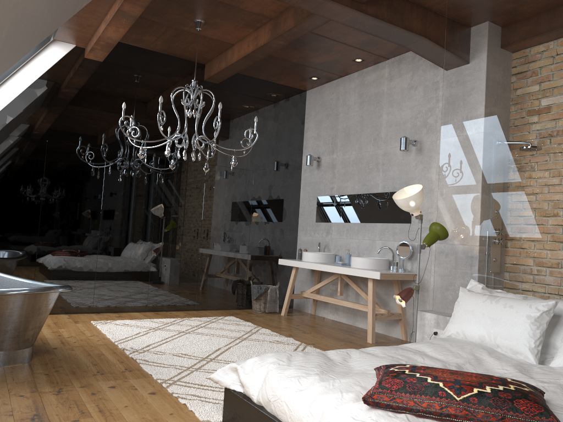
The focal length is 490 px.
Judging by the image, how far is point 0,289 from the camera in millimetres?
3307

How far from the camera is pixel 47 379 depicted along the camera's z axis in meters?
3.28

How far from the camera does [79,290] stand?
228 inches

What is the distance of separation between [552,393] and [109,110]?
5.47 m

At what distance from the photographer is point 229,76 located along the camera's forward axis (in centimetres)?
645

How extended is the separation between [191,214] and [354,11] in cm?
344

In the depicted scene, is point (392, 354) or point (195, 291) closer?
point (392, 354)

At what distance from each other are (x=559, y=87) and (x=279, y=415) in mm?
3078

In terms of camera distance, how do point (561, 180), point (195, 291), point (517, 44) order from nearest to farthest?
point (561, 180)
point (517, 44)
point (195, 291)

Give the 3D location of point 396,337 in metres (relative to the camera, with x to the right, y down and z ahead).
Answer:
(1.32, 1.45, 5.59)

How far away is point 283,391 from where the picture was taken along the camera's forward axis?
7.67 feet

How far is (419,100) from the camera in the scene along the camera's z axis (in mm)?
5600

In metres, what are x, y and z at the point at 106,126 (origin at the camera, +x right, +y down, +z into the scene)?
(-2.14, -1.04, 5.99)

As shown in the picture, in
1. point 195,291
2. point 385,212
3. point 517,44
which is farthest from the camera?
point 195,291

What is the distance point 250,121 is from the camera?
7.06 metres

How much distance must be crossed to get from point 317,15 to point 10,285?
369 cm

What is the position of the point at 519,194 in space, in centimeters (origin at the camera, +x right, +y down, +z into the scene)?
(185, -13, 379)

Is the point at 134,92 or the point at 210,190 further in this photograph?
the point at 210,190

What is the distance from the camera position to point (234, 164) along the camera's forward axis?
515cm

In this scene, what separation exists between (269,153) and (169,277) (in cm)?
232

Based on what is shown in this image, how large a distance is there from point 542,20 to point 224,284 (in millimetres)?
4836

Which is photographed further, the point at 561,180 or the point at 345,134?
the point at 345,134

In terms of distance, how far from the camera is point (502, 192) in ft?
12.8
